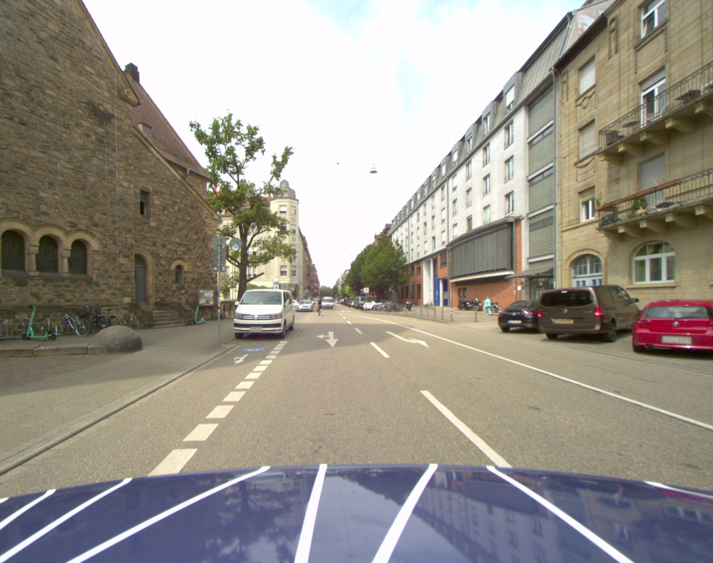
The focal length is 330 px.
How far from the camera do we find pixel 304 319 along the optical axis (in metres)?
24.8

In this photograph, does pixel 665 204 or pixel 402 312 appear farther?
pixel 402 312

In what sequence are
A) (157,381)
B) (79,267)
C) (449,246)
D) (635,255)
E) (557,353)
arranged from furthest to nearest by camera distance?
(449,246), (635,255), (79,267), (557,353), (157,381)

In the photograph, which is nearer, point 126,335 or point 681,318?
point 126,335

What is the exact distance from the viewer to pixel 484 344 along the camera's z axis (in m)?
12.4

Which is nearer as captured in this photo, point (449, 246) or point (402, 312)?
point (402, 312)

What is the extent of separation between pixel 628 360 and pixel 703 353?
1.34m

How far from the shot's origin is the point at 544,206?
24098 millimetres

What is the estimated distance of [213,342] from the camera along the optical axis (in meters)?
11.3

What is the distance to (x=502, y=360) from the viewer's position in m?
9.08

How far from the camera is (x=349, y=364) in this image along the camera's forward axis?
808 cm

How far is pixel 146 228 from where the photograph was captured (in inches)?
628

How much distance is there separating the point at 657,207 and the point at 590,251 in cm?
402

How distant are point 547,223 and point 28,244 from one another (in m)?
29.7

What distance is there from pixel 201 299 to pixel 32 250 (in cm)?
879

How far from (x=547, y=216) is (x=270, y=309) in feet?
67.5

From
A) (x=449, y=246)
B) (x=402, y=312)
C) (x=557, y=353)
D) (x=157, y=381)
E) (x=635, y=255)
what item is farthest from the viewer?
(x=449, y=246)

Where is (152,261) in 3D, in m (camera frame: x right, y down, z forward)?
(-10.82, -1.05, 16.20)

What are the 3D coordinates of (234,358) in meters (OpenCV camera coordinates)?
(-3.52, 2.21, 8.82)

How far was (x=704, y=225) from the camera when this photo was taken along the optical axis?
45.2 feet

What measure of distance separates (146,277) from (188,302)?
9.64ft

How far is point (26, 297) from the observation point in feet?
33.8

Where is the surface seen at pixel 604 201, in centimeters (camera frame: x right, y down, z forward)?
(1274, -408, 1876)
